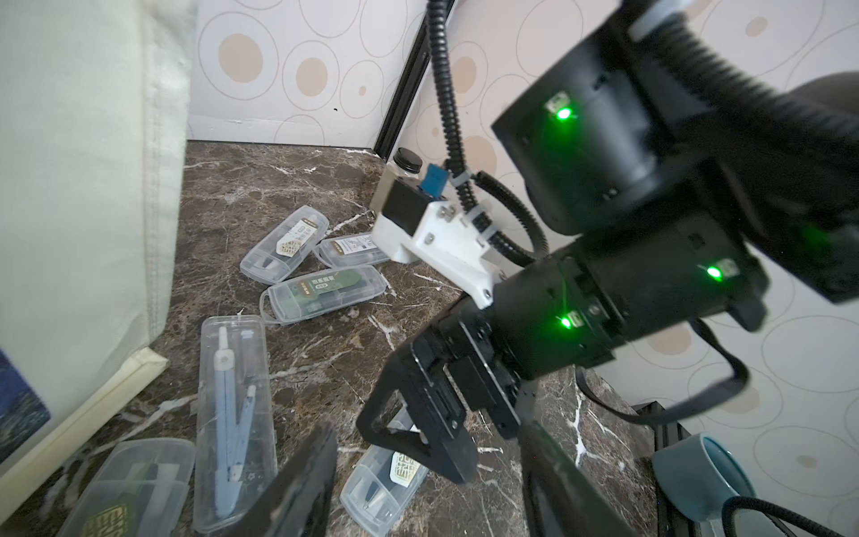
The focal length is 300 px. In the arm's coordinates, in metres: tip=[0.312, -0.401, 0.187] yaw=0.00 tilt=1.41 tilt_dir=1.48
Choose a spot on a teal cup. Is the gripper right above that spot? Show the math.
Teal cup: pixel (699, 472)
Going straight down, the gripper lands: below the image
Offset right in the image ≈ 0.422 m
Offset up in the image ≈ 0.095 m
Image right, in the arm's axes = (cos(yaw), sin(yaw)) = (cos(0.00), sin(0.00)) = (1.000, 0.000)
Image up, in the arm's axes = (-sin(yaw), cos(yaw)) = (0.000, 1.000)
Move = offset right × image right + offset up × image up = 0.422 × (1.000, 0.000) + 0.095 × (0.000, 1.000) = (0.422, 0.095) m
New position = tip + move = (0.312, -0.401) + (0.422, 0.095) = (0.734, -0.306) m
Distance to move = √(0.422² + 0.095²) = 0.433 m
Lined up (within 0.02 m)? 0.433 ≥ 0.02, so no
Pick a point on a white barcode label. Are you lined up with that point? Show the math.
White barcode label: pixel (291, 243)
Going straight down, the gripper lands: below the image
Offset right in the image ≈ -0.093 m
Offset up in the image ≈ 0.238 m
Image right, in the arm's axes = (cos(yaw), sin(yaw)) = (cos(0.00), sin(0.00)) = (1.000, 0.000)
Image up, in the arm's axes = (-sin(yaw), cos(yaw)) = (0.000, 1.000)
Move = offset right × image right + offset up × image up = -0.093 × (1.000, 0.000) + 0.238 × (0.000, 1.000) = (-0.093, 0.238) m
New position = tip + move = (0.312, -0.401) + (-0.093, 0.238) = (0.219, -0.163) m
Distance to move = √((-0.093)² + 0.238²) = 0.256 m
Lined up (within 0.02 m)? 0.256 ≥ 0.02, so no
